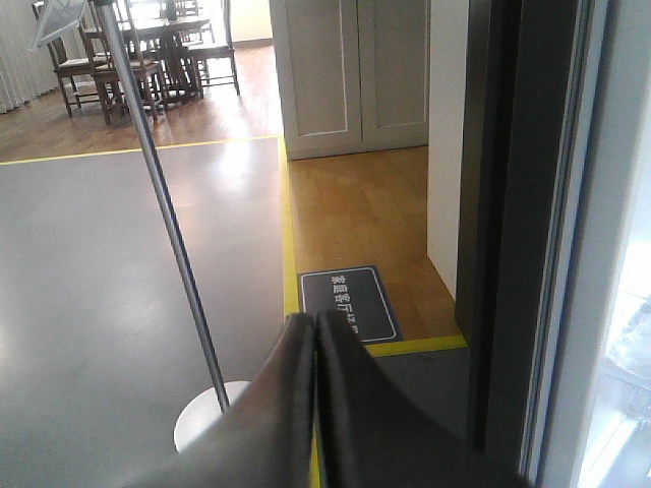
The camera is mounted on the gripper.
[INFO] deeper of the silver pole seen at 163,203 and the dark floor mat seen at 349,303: the dark floor mat
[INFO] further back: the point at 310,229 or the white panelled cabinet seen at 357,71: the white panelled cabinet seen at 357,71
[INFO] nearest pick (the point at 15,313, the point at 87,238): the point at 15,313
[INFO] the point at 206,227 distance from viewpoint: 2.4 m
